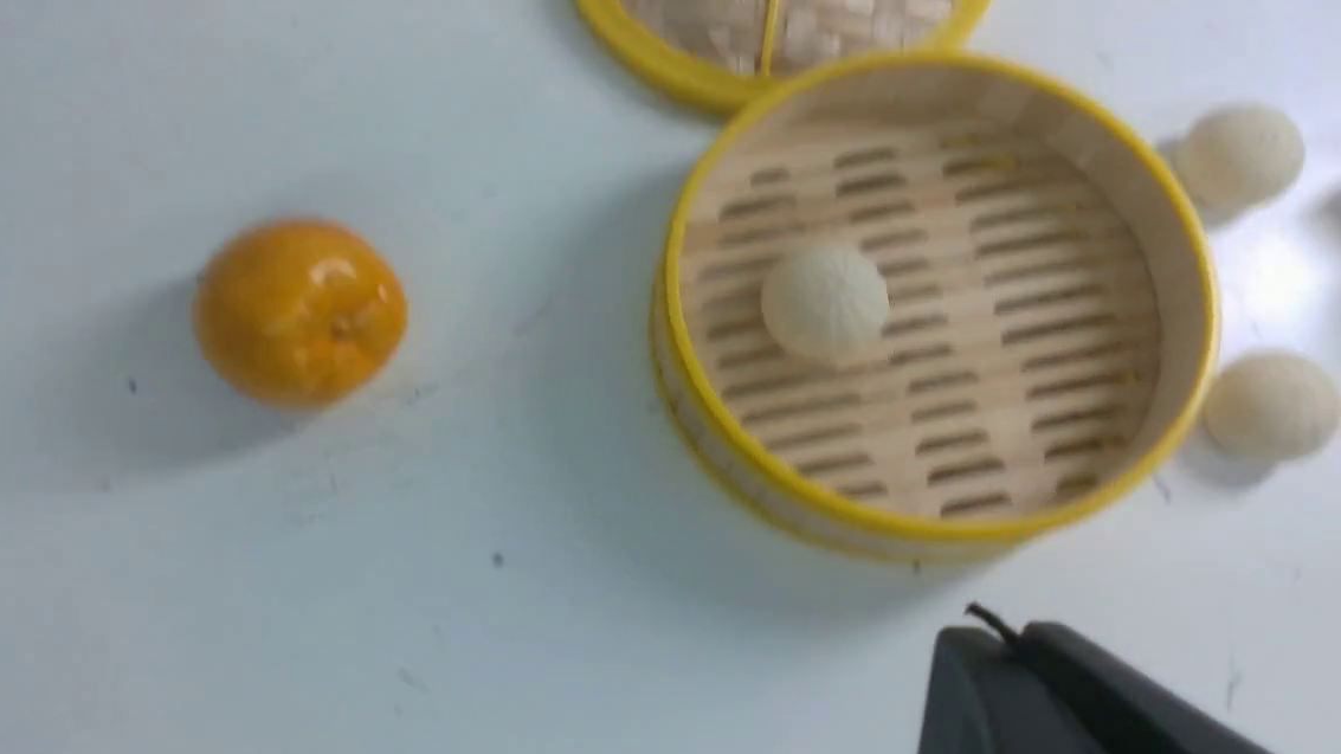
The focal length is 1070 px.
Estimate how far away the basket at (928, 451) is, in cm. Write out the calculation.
Real size ≈ 21.5 cm
Opposite edges: (653, 307), (1216, 307)
Size in the image = 1216 − 653 = 563 px
Distance = focal length × real size ÷ size in the image = 1070 × 21.5 ÷ 563 = 40.9 cm
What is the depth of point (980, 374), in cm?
43.1
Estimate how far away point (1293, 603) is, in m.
0.457
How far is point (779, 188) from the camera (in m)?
0.459
